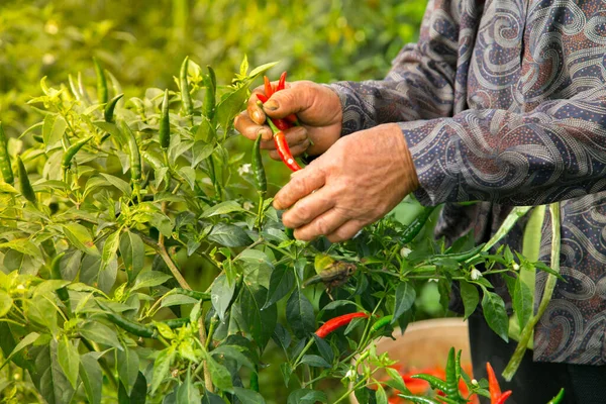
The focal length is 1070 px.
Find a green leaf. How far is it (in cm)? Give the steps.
Location: (258, 315)
Endpoints: (244, 282), (266, 344)
Span in pixels = sqrt((266 - 244)^2 + (344 - 282)^2) = 66 px
Physical span: about 5.8 cm
Depth = focal length * physical span / span in pixels = 1070 * 5.8 / 66 = 94.0 cm
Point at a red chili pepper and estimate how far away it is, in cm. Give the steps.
Location: (337, 323)
Endpoints: (315, 333), (366, 313)
Span in pixels = sqrt((366 - 315)^2 + (333 - 313)^2) = 55 px
Physical span: about 5.1 cm
Depth = focal length * physical span / span in pixels = 1070 * 5.1 / 55 = 99.2 cm
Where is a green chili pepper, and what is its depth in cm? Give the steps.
Location: (186, 91)
Endpoints: (185, 57), (192, 123)
Span in pixels = sqrt((192 - 185)^2 + (123 - 57)^2) = 66 px
Physical span: about 6.7 cm
Depth = focal length * physical span / span in pixels = 1070 * 6.7 / 66 = 108.6 cm
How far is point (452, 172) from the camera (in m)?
0.98
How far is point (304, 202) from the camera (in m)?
0.96
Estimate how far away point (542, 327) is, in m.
1.13
